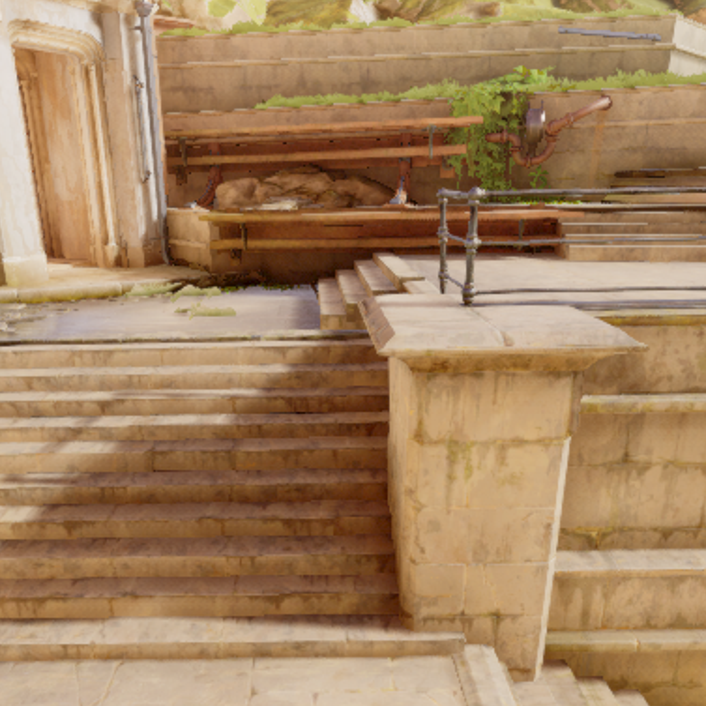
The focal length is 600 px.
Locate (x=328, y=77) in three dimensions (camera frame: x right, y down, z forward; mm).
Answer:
(-580, -5819, 13047)

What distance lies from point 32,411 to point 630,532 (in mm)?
5824

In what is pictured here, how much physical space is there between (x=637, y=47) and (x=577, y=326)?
1133 centimetres

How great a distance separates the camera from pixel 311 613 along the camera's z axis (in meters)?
4.80

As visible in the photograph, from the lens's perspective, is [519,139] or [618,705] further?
[519,139]

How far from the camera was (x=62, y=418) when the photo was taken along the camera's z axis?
5.94 meters

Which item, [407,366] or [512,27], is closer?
[407,366]

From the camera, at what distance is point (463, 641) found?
15.1ft

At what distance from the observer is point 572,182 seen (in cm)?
1178

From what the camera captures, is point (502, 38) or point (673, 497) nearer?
point (673, 497)

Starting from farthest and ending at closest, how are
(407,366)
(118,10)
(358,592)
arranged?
(118,10)
(358,592)
(407,366)

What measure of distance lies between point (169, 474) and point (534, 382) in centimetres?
341

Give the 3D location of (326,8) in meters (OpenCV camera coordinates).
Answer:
(-0.78, -9.15, 16.45)

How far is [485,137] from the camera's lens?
38.3 feet

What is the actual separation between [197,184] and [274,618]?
417 inches

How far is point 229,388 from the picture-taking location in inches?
250

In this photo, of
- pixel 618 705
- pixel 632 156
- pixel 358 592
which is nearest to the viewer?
pixel 358 592

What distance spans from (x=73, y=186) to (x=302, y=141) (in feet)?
15.5

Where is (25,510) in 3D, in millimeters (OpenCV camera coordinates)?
(-3005, 1445, 5189)

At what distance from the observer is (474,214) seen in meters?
4.56

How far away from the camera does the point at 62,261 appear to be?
11889 mm

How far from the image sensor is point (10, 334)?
690 centimetres

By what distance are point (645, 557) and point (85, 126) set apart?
10.9 meters
